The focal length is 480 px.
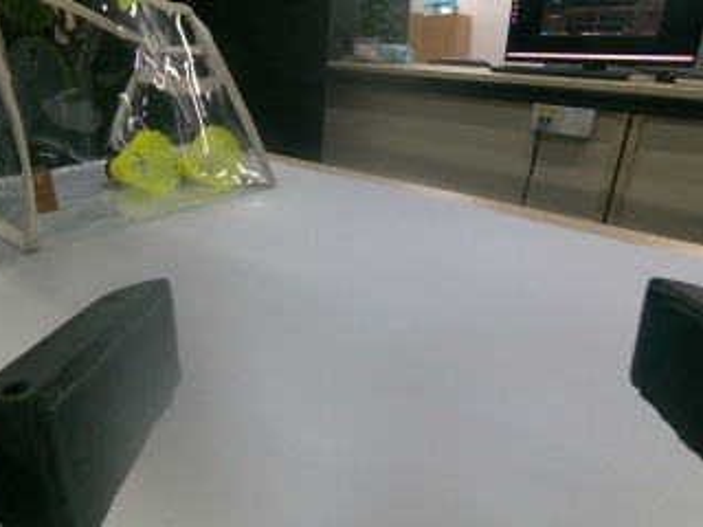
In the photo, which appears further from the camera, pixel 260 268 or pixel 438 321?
pixel 260 268

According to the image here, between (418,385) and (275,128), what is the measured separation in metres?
1.115

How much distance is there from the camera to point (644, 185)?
3.951 ft

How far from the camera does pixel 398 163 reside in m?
1.590

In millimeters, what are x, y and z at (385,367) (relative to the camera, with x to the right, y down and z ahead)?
(17, 53, 240)

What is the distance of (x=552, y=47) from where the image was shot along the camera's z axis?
4.764ft

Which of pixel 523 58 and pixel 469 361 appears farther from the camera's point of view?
pixel 523 58

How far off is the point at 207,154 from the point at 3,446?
0.463 metres

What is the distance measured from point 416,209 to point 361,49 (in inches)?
58.76

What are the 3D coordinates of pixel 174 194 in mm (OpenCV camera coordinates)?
(-165, -65, 450)

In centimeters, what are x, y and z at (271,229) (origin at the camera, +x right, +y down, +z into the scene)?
(-6.8, -2.9, 40.8)

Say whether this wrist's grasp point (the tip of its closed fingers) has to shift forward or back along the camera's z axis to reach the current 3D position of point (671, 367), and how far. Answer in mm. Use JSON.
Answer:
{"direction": "back", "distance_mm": 36}

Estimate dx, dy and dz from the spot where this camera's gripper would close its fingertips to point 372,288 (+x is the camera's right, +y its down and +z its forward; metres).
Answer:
(0.003, 0.008, 0.204)

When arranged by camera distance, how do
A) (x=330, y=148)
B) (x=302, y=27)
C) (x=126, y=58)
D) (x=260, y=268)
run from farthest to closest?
(x=330, y=148)
(x=302, y=27)
(x=126, y=58)
(x=260, y=268)

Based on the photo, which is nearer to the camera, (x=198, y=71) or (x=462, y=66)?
(x=198, y=71)

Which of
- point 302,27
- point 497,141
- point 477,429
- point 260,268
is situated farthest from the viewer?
point 497,141

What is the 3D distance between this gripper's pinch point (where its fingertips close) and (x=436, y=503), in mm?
98

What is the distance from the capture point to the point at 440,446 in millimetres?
193

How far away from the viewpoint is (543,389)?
0.226m

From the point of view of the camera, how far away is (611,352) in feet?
0.836

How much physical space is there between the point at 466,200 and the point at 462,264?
9.28 inches

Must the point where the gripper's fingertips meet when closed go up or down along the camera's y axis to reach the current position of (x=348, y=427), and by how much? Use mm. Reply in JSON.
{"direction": "down", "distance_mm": 61}

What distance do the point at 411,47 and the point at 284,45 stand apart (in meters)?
0.783

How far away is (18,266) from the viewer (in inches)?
13.10

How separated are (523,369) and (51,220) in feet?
1.178

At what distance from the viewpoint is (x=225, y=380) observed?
0.751 ft

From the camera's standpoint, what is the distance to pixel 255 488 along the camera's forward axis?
174 millimetres
